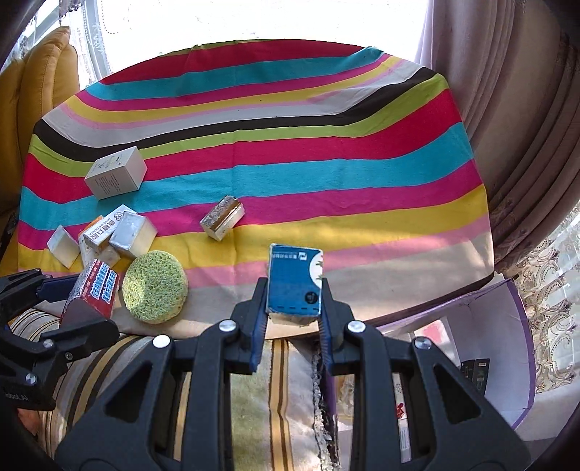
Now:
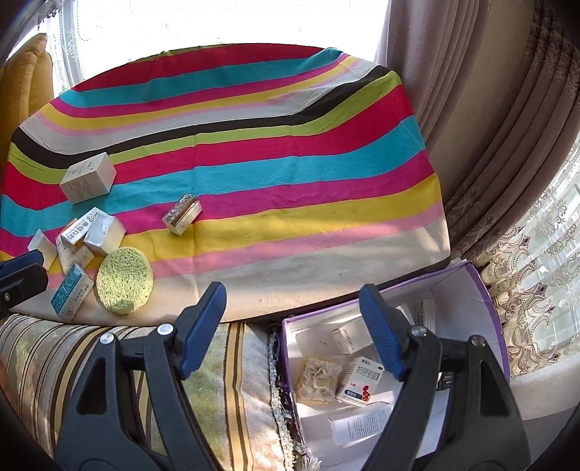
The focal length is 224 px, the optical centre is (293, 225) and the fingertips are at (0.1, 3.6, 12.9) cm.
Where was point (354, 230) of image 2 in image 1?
[405, 243]
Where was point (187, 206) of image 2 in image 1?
[229, 209]
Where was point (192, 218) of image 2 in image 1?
[234, 222]
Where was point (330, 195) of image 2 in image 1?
[381, 203]
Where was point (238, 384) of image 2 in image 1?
[283, 409]
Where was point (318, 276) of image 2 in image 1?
[370, 292]
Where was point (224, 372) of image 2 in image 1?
[269, 397]
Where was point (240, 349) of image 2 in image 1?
[286, 370]
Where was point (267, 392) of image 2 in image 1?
[311, 415]
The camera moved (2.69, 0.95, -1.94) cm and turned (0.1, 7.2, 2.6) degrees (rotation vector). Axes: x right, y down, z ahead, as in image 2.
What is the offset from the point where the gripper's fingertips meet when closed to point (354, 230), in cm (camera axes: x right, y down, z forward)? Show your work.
Same point in image 1: (405, 243)
Lens distortion: too large to triangulate
Depth ≈ 28.0 cm
Right of the camera ≈ 7.8 cm
Down from the camera ≈ 0.7 cm
From the fingertips = (right, down, depth) - fingertips = (7.8, 0.7, 28.0) - (0.1, 3.6, 12.9) = (7.7, -2.9, 15.1) cm
Between the fingers? no
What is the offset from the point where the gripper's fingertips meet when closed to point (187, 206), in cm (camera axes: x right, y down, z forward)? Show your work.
Same point in image 1: (229, 209)
Lens distortion: too large to triangulate
Depth ≈ 24.1 cm
Right of the camera ≈ -12.4 cm
Down from the camera ≈ -2.3 cm
From the fingertips = (right, down, depth) - fingertips = (-12.4, -2.3, 24.1) - (0.1, 3.6, 12.9) = (-12.5, -5.9, 11.2) cm
Between the fingers? no
